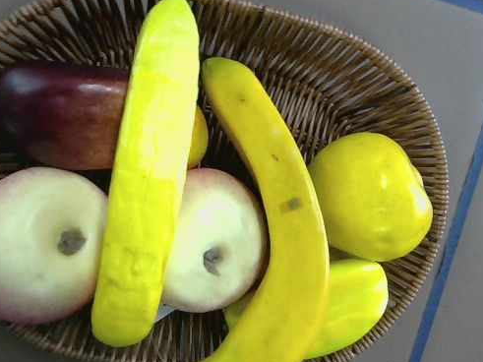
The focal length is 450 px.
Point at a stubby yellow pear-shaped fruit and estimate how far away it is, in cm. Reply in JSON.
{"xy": [377, 210], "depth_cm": 25.2}
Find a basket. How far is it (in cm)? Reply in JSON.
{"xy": [333, 86], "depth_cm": 30.2}
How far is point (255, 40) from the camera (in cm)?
28.0
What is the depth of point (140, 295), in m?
0.208
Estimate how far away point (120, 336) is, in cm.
22.1
